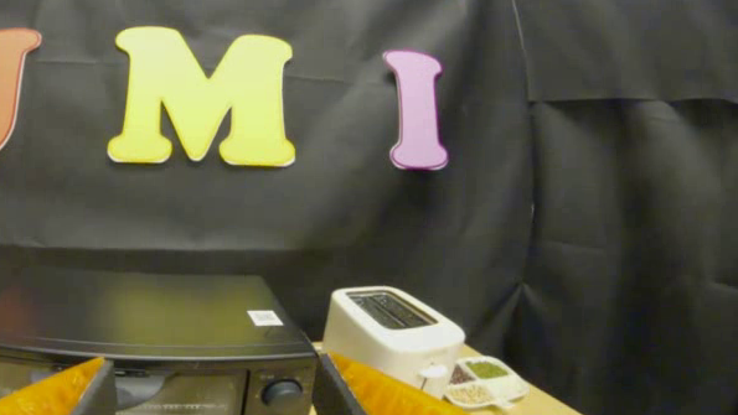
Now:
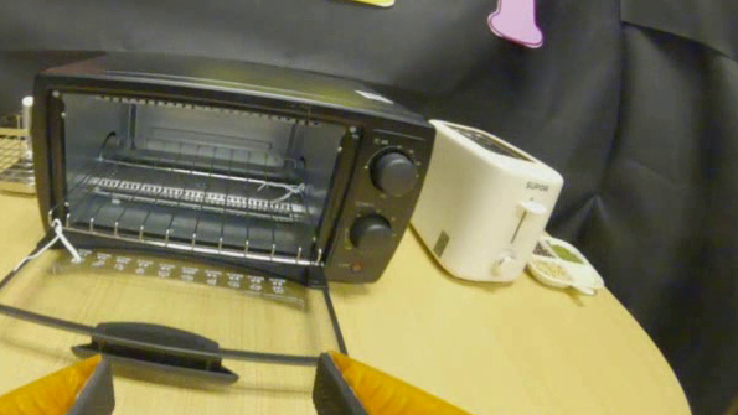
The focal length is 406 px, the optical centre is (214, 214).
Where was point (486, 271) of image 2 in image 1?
out of view
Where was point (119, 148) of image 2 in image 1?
hidden
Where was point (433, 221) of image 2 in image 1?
hidden
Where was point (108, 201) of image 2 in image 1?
out of view
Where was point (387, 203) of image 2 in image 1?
out of view
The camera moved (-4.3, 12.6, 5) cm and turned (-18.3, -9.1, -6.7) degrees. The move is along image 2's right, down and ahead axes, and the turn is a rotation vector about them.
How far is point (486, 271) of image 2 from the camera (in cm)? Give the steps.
Same point in image 1: out of view, so can't triangulate
Depth ≈ 38.7 cm
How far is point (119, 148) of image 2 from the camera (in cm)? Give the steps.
Same point in image 1: hidden, so can't triangulate
Depth ≈ 49.4 cm
